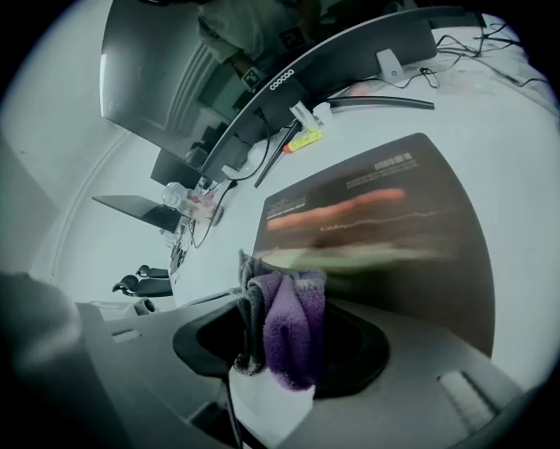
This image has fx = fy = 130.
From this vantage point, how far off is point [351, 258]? It's roughly 3.9in from the lens.
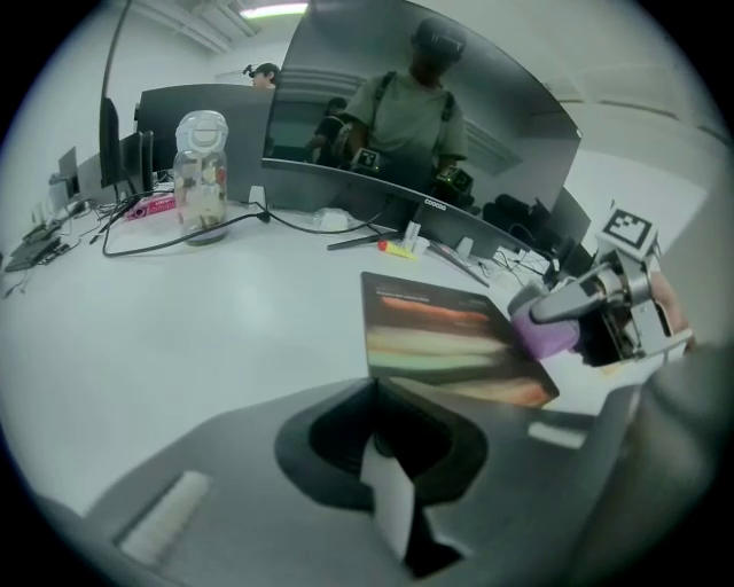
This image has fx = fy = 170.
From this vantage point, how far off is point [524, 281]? It's roughly 18.5in from the lens.
